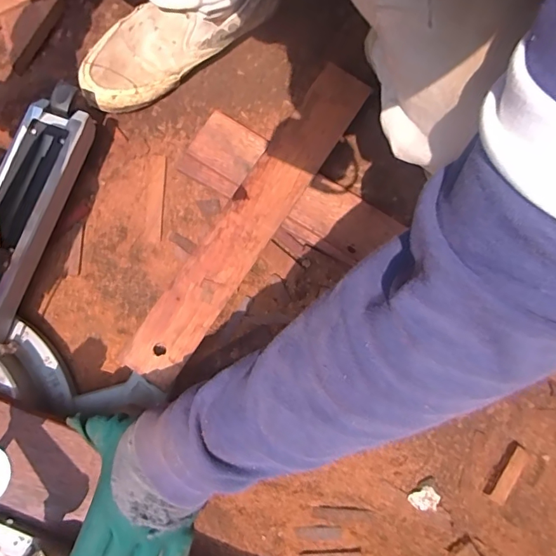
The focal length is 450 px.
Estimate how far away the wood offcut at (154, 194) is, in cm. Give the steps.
Endpoints: (158, 155), (151, 242)
Physical size ≈ 11.0 cm
Size in pixels = √((158 - 151)² + (242 - 155)²) = 87 px
Depth = focal length × physical size / size in pixels = 450 × 11.0 / 87 = 56.9 cm
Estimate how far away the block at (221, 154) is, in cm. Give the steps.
Endpoints: (241, 124), (203, 184)
Physical size ≈ 8.8 cm
Size in pixels = √((241 - 203)² + (184 - 124)²) = 71 px
Depth = focal length × physical size / size in pixels = 450 × 8.8 / 71 = 55.8 cm
